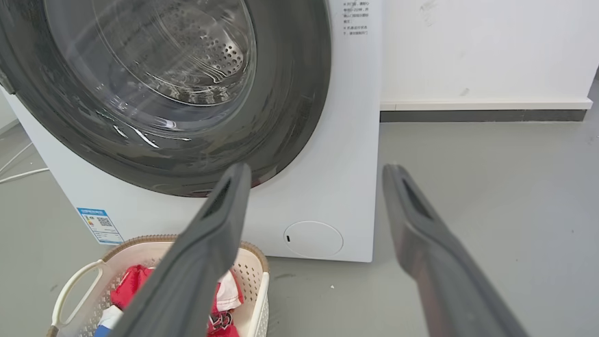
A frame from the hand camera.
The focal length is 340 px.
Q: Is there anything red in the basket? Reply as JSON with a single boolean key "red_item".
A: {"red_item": true}
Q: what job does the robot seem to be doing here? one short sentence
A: It seems to be handling laundry at a front-loading washing machine.
Q: What's nearer the camera in this picture, point x=514, y=44 or point x=202, y=76?
A: point x=202, y=76
Q: From where the camera sits, does the door at x=291, y=62 lie nearer than point x=172, y=97?
A: yes
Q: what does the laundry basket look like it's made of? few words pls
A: Woven-look plastic
Q: the depth at point x=287, y=287 in cm? Digits only.
A: 67.8
